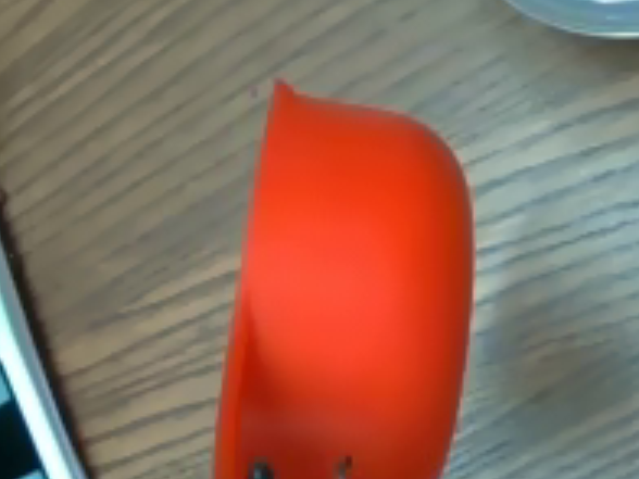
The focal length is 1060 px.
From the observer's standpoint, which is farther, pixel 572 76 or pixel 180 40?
pixel 180 40

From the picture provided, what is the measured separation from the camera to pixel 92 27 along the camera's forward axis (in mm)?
365

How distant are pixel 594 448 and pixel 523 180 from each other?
0.076 m

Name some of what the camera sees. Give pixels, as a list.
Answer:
- orange scoop [347,320]

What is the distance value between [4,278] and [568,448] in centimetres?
18.3

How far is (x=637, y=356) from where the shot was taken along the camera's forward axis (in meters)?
0.290

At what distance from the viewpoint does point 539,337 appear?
11.79 inches

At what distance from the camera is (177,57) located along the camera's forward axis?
35.2cm

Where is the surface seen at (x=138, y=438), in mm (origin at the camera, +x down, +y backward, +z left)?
(63, -337, 58)

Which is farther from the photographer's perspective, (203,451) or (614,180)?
(203,451)

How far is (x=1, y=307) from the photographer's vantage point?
336 millimetres

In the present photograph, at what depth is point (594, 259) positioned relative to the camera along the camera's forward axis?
0.977ft

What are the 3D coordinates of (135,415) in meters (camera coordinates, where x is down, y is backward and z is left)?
(0.056, -0.338, 0.059)

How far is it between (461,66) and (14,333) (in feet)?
0.533

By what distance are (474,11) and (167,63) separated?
0.103 m

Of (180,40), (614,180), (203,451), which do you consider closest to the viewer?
(614,180)

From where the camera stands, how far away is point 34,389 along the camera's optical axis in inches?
12.97

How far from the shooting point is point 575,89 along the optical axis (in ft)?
1.005
